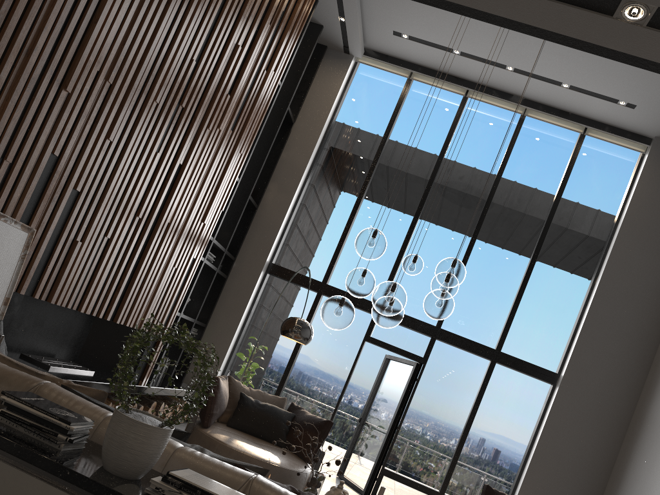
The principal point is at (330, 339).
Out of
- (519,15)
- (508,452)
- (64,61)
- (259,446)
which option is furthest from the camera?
(508,452)

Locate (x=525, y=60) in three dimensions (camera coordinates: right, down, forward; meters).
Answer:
(2.47, -3.53, 7.14)

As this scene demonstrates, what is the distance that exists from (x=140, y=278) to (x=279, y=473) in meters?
2.28

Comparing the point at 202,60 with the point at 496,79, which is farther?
the point at 496,79

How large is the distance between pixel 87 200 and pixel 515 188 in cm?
589

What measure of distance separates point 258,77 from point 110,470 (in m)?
5.36

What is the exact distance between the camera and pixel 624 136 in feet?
25.1

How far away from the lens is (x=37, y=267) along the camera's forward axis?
159 inches

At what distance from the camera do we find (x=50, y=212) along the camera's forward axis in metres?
3.92

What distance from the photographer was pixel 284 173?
26.6ft

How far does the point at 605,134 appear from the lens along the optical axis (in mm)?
7747

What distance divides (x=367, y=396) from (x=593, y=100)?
1877 centimetres

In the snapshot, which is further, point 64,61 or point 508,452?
point 508,452

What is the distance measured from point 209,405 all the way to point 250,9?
3.84 m

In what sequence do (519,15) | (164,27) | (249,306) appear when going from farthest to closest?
1. (249,306)
2. (164,27)
3. (519,15)

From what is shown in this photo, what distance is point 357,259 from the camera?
8098 mm

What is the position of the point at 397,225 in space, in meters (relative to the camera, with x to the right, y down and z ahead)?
(0.97, -1.63, 8.08)

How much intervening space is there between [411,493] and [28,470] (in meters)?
6.34

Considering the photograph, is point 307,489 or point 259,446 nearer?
point 307,489

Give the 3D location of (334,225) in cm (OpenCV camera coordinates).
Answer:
(6, -166, 819)

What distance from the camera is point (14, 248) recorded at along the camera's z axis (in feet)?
12.1

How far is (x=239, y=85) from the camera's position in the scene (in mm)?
5745

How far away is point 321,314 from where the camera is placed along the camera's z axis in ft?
12.5
